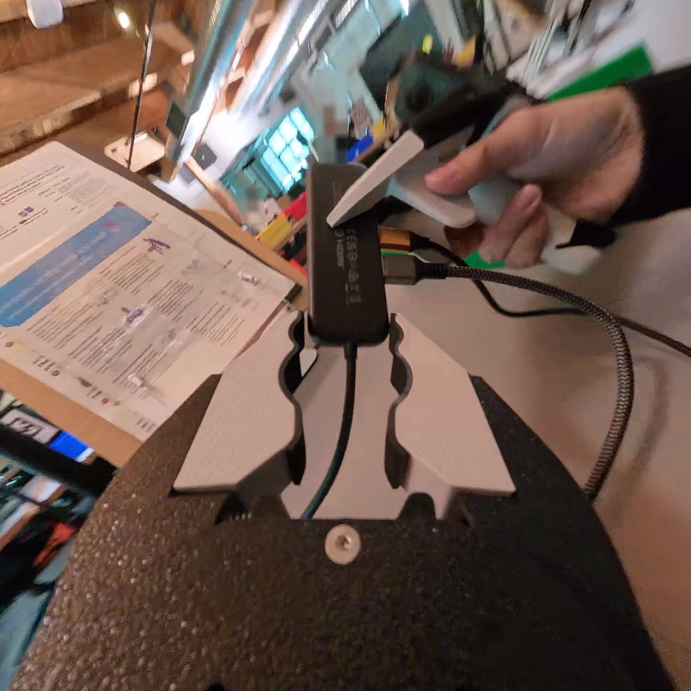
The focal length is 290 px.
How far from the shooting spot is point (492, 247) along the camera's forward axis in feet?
0.614

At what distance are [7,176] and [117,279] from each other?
23.4 cm

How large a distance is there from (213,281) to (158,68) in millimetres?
5543

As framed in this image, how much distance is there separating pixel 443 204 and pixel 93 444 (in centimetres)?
40.7

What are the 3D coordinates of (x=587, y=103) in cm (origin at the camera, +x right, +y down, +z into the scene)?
(13.2, -13.2, 15.8)

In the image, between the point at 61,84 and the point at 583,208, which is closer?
the point at 583,208

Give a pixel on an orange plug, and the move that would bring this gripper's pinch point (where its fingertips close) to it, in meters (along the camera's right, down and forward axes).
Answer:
[394, 239], offset (0.030, -0.050, 0.023)

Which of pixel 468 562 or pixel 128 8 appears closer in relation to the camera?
pixel 468 562

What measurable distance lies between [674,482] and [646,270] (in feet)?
0.573

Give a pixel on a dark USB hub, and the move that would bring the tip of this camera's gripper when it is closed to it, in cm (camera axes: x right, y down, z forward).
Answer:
(344, 276), offset (-0.1, -2.0, -0.7)

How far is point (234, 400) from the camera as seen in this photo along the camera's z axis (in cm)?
8.4

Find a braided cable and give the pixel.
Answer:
(613, 336)

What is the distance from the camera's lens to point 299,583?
45 millimetres

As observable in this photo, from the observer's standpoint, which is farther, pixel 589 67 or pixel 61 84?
pixel 61 84

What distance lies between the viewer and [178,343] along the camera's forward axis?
1.225 ft

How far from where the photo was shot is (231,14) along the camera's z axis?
320.1 cm

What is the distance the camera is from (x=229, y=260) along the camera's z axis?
437mm

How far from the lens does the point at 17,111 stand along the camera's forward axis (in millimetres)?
2984

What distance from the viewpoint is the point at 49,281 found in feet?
1.175

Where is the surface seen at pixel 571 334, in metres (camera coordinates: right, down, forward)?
(0.184, -0.009, 0.237)

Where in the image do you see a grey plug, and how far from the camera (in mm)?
(398, 267), 153 mm
